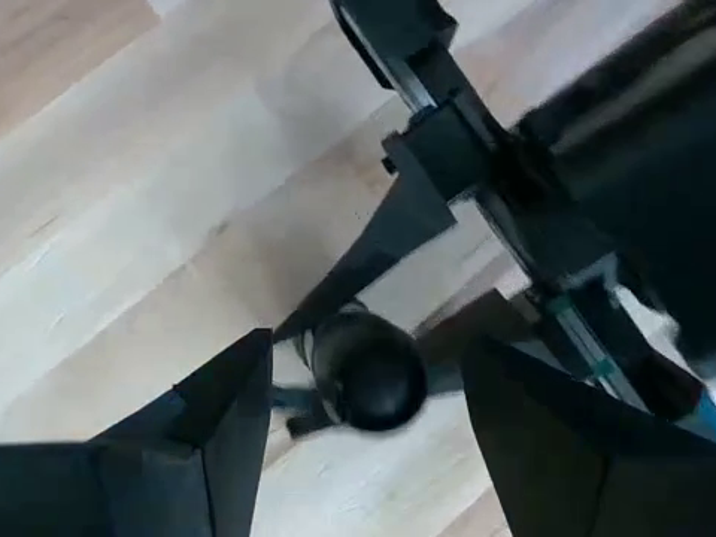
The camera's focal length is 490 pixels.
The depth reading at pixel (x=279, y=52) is 9.2 inches.
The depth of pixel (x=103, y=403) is 8.4 inches.
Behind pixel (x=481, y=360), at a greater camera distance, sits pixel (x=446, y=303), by 6.3 inches.
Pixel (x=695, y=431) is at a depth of 5.7 inches.
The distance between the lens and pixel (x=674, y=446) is 2.3 inches.
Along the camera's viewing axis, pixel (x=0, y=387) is 8.0 inches out.
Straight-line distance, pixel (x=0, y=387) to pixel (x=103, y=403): 1.8 inches.
